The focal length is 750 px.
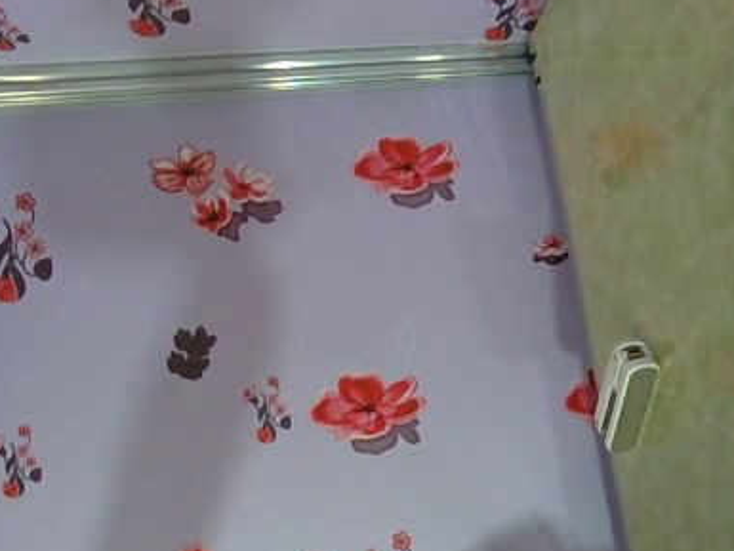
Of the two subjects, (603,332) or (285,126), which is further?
(285,126)

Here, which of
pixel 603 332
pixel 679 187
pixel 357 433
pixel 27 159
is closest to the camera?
pixel 679 187

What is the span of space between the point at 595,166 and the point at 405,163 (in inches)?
10.06

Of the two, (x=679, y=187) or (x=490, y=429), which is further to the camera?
(x=490, y=429)

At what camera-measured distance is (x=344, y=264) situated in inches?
32.53

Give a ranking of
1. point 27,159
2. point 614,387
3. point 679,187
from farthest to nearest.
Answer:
point 27,159 > point 614,387 > point 679,187

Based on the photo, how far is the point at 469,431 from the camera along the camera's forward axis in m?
0.785

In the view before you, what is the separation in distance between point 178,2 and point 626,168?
455 mm

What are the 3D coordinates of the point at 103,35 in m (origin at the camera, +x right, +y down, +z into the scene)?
(-0.259, -0.237, 0.790)

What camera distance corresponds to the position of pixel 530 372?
0.806 m

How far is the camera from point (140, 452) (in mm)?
762

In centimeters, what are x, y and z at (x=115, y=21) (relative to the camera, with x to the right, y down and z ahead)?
(-24.2, -24.5, 77.3)

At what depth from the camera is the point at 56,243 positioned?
2.663 ft

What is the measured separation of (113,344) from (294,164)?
27.1 cm

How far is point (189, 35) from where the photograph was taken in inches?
31.74

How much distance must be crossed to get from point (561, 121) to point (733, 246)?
0.313m

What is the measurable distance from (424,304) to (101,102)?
40.9cm

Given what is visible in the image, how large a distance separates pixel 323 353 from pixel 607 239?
12.64 inches

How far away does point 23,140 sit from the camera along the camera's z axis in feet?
2.743

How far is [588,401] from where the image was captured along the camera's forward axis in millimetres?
801

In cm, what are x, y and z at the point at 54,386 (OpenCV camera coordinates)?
(-31.2, 11.2, 77.4)

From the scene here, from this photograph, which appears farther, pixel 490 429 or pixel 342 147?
pixel 342 147

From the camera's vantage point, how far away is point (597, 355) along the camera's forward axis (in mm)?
705
